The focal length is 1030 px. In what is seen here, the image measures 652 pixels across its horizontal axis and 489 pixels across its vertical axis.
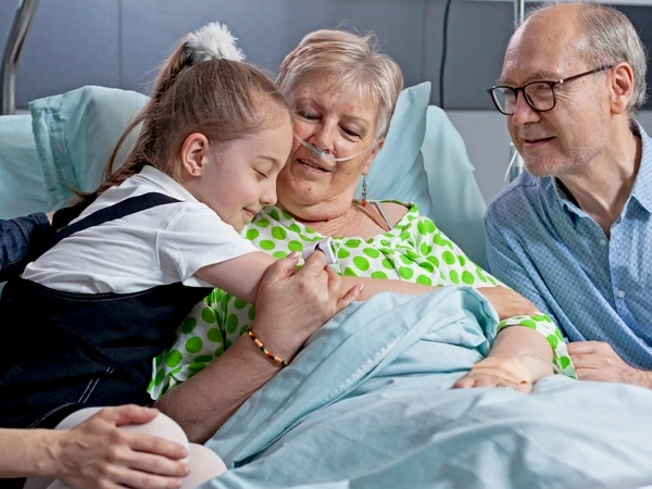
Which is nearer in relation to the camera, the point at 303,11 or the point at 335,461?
the point at 335,461

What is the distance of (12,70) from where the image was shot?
2540 millimetres

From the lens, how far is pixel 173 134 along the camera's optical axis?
1678 mm

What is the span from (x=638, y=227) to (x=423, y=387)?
0.76 meters

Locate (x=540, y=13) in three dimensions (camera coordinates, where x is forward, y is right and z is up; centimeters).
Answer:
(210, 44, 47)

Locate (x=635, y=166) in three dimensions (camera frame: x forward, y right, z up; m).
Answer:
(2.11, 0.63, 0.16)

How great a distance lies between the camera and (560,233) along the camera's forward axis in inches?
83.7

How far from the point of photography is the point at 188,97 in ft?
5.54

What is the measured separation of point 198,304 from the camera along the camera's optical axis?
1.72 m

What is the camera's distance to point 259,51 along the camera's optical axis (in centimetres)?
298

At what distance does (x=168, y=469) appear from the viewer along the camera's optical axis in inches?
50.2

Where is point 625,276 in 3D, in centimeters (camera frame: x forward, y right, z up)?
(204, 59, -6)

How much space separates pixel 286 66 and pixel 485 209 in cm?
70

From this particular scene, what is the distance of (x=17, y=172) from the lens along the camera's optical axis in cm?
217

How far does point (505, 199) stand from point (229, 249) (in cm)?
89

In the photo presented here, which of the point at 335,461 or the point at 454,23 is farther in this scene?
the point at 454,23

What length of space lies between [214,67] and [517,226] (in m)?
0.79

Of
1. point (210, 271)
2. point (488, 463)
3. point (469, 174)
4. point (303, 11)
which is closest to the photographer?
point (488, 463)

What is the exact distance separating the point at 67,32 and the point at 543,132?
1.40m

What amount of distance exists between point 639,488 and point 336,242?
49.2 inches

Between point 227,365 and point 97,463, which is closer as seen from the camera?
point 97,463

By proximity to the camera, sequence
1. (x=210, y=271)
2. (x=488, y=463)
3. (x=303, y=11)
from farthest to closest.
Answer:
1. (x=303, y=11)
2. (x=210, y=271)
3. (x=488, y=463)

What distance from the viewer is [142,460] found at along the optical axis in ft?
4.14
